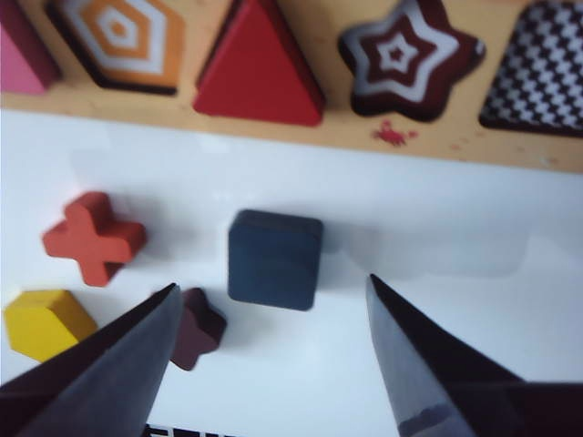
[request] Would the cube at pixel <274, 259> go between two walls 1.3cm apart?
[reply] no
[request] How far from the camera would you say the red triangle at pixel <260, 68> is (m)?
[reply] 0.104m
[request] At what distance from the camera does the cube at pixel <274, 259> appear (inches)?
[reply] 5.7in
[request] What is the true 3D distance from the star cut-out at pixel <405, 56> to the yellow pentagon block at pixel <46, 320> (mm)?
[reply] 171mm
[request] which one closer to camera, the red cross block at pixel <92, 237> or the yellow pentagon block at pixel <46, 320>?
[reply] the red cross block
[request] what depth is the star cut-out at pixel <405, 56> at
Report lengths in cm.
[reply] 11.0cm
